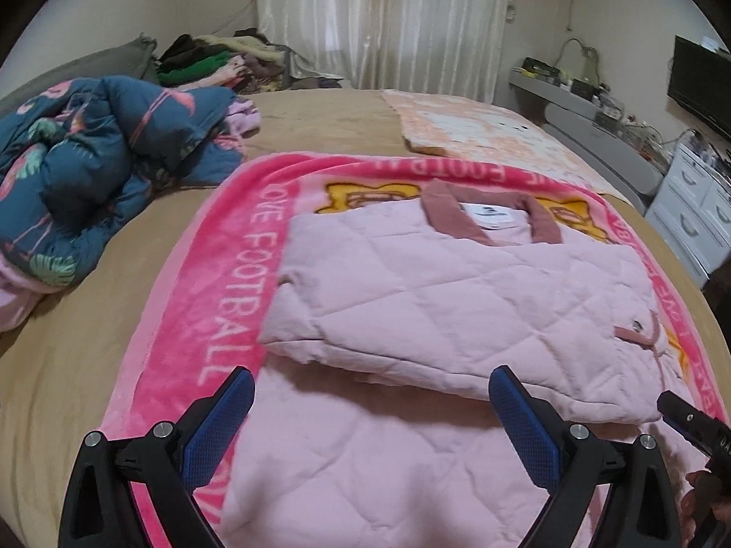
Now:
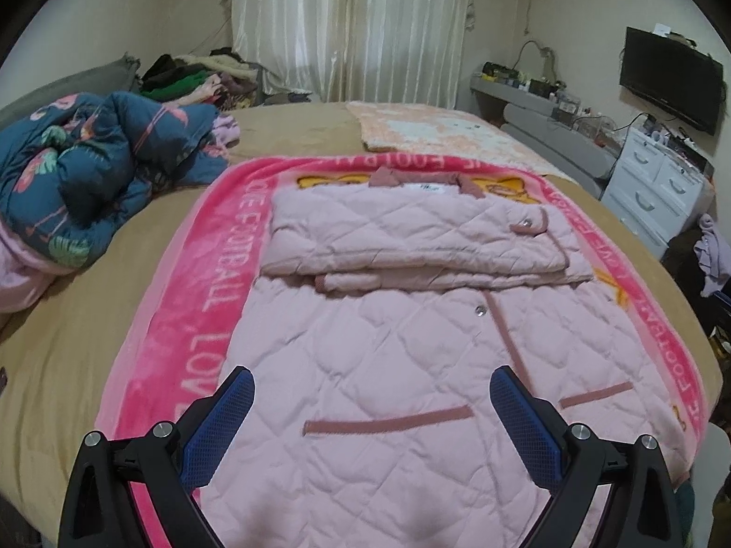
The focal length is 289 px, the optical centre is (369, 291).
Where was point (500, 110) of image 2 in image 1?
[540, 108]
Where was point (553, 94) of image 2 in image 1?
[596, 97]
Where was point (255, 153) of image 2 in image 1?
[277, 146]
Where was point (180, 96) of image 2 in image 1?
[199, 78]
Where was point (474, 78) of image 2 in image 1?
[513, 73]
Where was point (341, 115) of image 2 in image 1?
[376, 104]
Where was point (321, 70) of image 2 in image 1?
[353, 55]
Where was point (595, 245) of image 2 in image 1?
[660, 293]
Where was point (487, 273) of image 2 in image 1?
hidden
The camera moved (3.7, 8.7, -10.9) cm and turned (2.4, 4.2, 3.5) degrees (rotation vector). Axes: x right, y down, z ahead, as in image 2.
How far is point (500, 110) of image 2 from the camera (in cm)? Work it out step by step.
In image 1: (540, 108)
Lens distortion: too large to triangulate
Estimated depth ≈ 210.0 cm
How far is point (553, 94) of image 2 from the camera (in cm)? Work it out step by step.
In image 1: (596, 97)
Lens distortion: too large to triangulate
Estimated depth ≈ 154.8 cm
